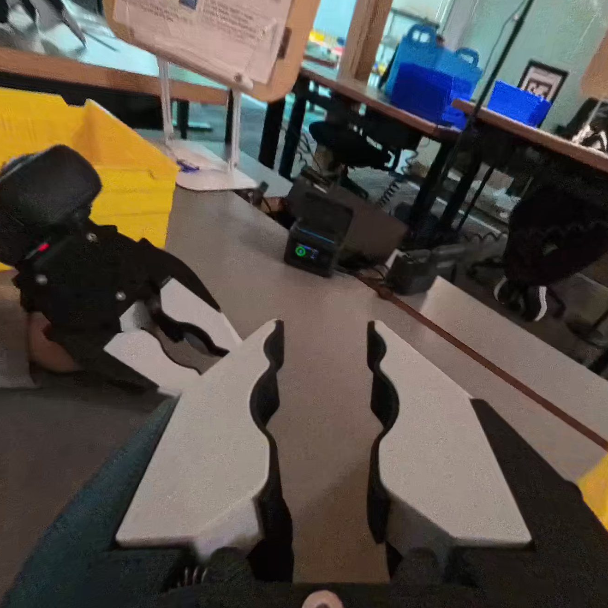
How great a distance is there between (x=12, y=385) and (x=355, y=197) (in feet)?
1.890

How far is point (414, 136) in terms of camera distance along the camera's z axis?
183.6 cm

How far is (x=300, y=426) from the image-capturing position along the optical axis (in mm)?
313

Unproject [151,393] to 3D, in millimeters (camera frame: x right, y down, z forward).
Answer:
(-124, 77, 305)

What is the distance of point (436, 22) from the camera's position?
14.097ft

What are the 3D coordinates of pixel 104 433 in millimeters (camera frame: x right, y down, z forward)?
(-143, 96, 266)

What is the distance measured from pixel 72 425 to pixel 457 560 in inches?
11.30

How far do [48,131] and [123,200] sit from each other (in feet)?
0.642

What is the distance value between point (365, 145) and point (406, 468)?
9.009 feet

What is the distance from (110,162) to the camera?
1.748 ft

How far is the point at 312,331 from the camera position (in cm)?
43.2

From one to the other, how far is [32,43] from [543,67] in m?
2.396

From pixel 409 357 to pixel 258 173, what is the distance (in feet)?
2.607

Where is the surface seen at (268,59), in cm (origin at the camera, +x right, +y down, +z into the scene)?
(-5.1, -36.2, 63.3)

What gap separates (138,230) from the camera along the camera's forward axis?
45.1 cm

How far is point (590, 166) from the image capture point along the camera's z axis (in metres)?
1.387

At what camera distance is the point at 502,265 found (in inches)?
104.47

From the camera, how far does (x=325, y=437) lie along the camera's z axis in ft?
1.015

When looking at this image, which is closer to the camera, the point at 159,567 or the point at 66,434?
the point at 159,567
